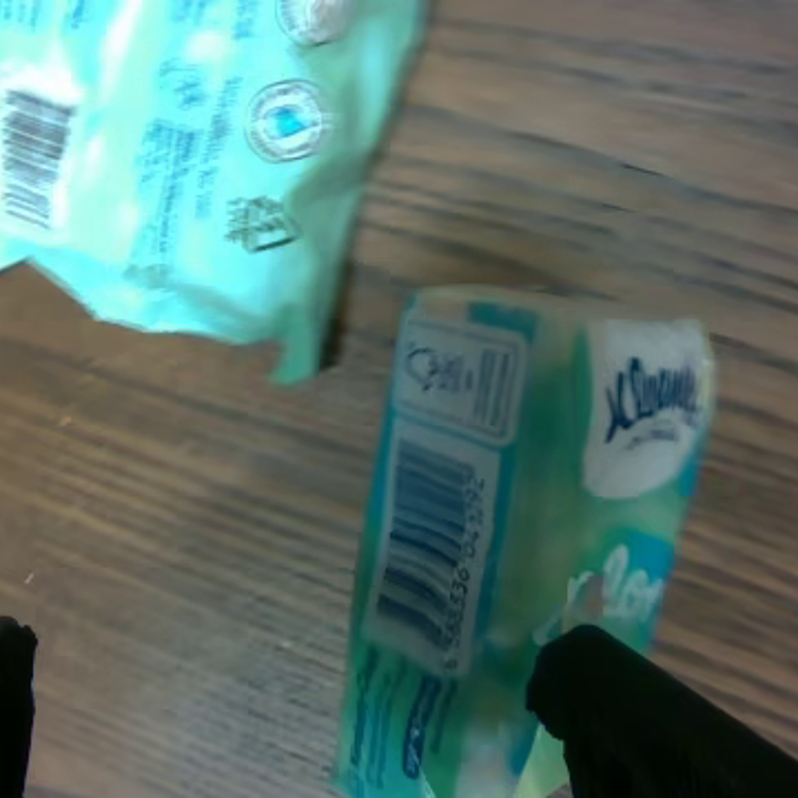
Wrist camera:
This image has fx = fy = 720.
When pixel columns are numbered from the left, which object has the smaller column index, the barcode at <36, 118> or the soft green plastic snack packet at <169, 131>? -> the barcode
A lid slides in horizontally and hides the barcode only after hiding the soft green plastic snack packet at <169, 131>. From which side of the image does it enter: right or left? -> right
